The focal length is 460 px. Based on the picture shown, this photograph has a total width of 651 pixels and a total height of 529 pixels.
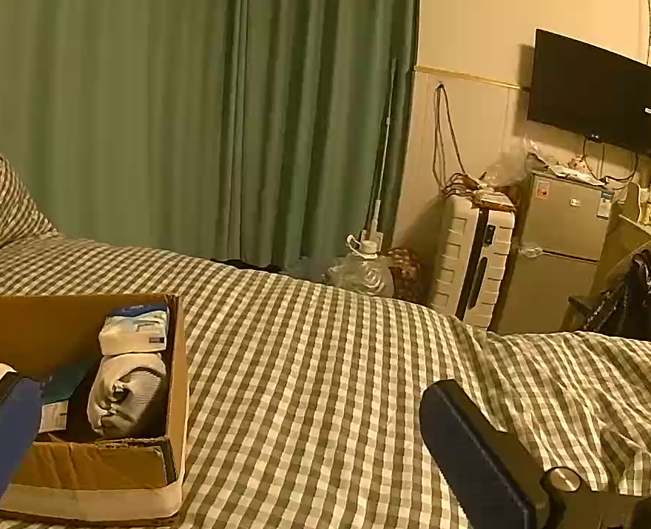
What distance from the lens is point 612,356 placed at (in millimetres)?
552

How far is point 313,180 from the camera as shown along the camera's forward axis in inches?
90.80

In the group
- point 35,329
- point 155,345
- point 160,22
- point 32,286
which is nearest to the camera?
point 155,345

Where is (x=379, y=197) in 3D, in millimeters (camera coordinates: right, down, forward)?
(279, -330, 2279)

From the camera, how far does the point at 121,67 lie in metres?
1.288

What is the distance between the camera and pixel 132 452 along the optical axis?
250mm

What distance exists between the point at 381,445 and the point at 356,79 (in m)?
2.036

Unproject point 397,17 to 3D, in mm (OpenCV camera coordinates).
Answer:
(403, -1187, 1991)

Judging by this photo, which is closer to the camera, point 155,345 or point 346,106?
point 155,345

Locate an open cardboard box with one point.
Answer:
(91,471)

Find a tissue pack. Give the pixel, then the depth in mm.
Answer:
(135, 328), 330 mm

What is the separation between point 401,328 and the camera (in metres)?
0.598

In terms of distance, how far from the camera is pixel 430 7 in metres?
1.916

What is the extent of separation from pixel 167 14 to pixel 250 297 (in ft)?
4.575

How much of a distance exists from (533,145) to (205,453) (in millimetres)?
2076

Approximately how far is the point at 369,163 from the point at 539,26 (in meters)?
1.133

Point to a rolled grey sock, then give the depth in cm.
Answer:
[128, 390], 30.0 cm

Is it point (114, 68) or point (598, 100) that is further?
point (598, 100)

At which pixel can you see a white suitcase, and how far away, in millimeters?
[472, 260], 1784 millimeters

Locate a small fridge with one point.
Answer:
(557, 247)

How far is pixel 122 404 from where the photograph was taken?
0.302 meters

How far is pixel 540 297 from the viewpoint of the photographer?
179.6cm
